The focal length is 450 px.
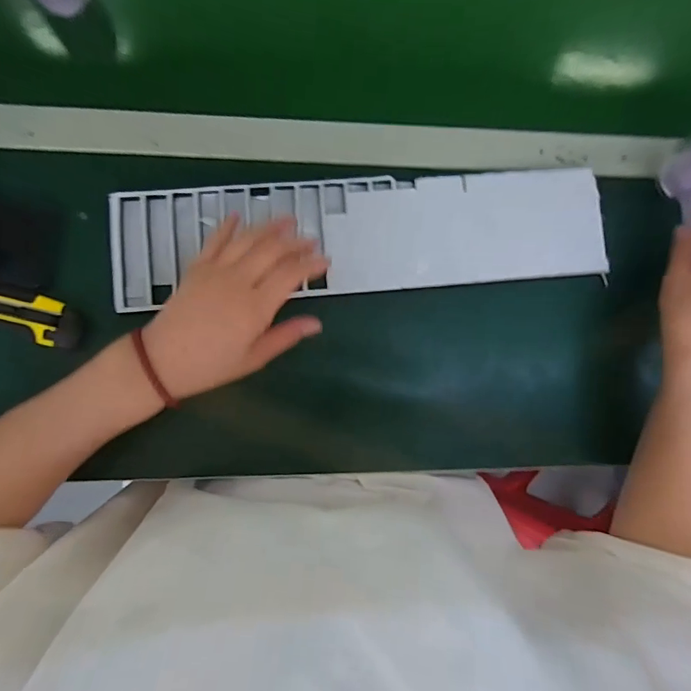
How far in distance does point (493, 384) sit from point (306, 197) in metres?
0.261

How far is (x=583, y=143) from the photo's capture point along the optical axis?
0.478 metres

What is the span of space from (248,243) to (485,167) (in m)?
0.266

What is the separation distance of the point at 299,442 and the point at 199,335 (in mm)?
186

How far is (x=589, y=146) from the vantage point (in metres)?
0.476

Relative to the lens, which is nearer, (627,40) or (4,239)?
(4,239)

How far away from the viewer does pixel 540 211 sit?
1.474ft

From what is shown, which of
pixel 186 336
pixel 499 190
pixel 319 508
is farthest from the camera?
pixel 499 190

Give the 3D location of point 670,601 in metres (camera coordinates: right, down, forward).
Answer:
(0.226, 0.179, 0.316)

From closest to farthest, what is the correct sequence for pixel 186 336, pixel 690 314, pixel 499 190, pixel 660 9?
pixel 186 336
pixel 690 314
pixel 499 190
pixel 660 9

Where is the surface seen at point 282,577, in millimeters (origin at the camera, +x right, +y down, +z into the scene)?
(-39, 139, 268)

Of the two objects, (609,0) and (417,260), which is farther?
(609,0)

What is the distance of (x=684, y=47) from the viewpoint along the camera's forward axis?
95.9 centimetres

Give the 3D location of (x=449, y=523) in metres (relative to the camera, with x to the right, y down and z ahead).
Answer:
(0.085, 0.147, 0.370)

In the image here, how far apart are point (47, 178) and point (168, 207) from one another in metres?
0.111

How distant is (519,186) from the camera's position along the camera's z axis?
0.452m

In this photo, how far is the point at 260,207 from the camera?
0.422 metres

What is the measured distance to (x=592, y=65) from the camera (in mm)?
1102

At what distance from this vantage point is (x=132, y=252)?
40.9cm

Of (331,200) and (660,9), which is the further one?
(660,9)

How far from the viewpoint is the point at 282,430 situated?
0.454 m

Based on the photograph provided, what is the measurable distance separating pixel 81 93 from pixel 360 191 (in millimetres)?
579

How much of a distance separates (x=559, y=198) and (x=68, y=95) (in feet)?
2.423
